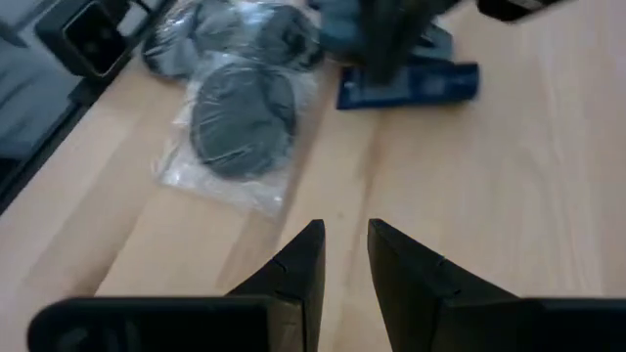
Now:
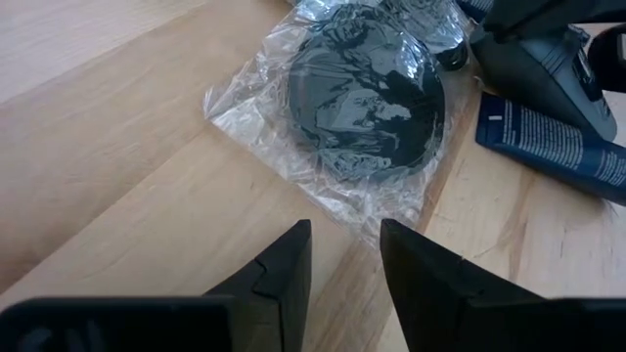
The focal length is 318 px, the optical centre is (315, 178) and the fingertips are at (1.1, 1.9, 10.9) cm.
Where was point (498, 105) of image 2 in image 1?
[348, 74]
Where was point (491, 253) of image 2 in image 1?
[349, 182]
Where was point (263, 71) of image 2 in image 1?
[181, 137]
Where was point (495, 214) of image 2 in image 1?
[351, 153]
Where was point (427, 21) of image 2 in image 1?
[281, 46]
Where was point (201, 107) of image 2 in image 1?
[152, 175]
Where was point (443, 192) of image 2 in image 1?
[311, 155]
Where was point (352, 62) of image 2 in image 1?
[228, 105]
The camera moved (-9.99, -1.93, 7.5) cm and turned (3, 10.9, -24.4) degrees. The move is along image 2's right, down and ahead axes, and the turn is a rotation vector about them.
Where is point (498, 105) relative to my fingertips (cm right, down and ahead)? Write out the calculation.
In image 1: (348, 74)
Lens distortion: small
With the camera's turn undone = (348, 74) rotated by (-3, -10.9, 24.4) degrees = (325, 103)
Shift in x = 325 − 498 = -173 px
Pixels from centre = 325 − 315 = 10 px
Depth = (focal length × move right − pixels from centre × move ahead) ÷ shift = (318 × (-9.99) − 10 × 7.5) ÷ (-173) = (-3176.82 − 75) ÷ (-173) = -3251.82 ÷ (-173) = 18.8 cm
Right of the camera = (x − centre x) × depth ÷ focal length = (498 − 315) × 18.8 ÷ 318 = 10.8 cm
Down from the camera = (y − centre y) × depth ÷ focal length = (105 − 178) × 18.8 ÷ 318 = -4.3 cm
Offset = (right, down, depth) − fingertips = (10.8, -4.3, 18.8) − (1.1, 1.9, 10.9) = (9.7, -6.2, 7.9) cm
Would the fingertips close on that exact spot? no
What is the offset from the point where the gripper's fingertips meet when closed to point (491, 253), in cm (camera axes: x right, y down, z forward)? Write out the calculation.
In image 1: (349, 182)
Lens distortion: small
With the camera's turn undone = (349, 182) rotated by (-3, -10.9, 24.4) degrees = (282, 199)
Shift in x = 282 − 491 = -209 px
Pixels from centre = 282 − 315 = -33 px
Depth = (focal length × move right − pixels from centre × move ahead) ÷ shift = (318 × (-9.99) − (-33) × 7.5) ÷ (-209) = (-3176.82 − (-247.5)) ÷ (-209) = -2929.32 ÷ (-209) = 14.0 cm
Right of the camera = (x − centre x) × depth ÷ focal length = (491 − 315) × 14.0 ÷ 318 = 7.7 cm
Down from the camera = (y − centre y) × depth ÷ focal length = (253 − 178) × 14.0 ÷ 318 = 3.3 cm
Offset = (right, down, depth) − fingertips = (7.7, 3.3, 14.0) − (1.1, 1.9, 10.9) = (6.6, 1.4, 3.1) cm
Would the fingertips close on that exact spot? no
